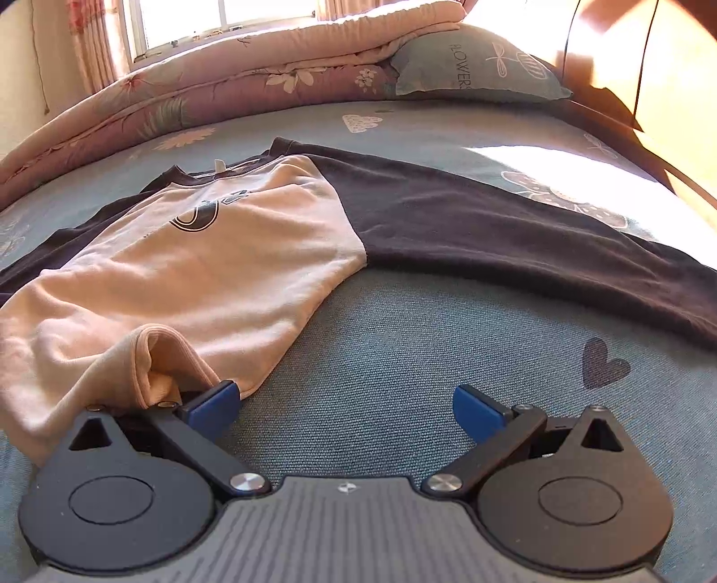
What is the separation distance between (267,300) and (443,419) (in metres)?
0.12

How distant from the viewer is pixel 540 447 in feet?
0.25

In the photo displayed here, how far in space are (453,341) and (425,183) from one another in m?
0.20

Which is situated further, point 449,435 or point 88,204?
point 88,204

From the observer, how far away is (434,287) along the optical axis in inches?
8.25

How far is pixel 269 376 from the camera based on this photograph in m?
0.17

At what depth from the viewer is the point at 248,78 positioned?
0.66m

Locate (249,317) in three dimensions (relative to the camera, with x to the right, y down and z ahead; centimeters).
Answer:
(-5.5, 0.5, 18.2)

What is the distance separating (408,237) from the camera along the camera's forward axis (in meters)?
0.24

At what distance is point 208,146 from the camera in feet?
1.70

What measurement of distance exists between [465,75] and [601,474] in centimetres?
76.8

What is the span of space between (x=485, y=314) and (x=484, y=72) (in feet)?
2.19

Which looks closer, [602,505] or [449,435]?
[602,505]

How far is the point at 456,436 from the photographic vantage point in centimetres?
14.1

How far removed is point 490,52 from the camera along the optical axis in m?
0.54

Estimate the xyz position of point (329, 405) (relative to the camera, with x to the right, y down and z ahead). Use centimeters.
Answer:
(-0.9, 4.7, 15.9)

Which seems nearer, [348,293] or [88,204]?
[348,293]
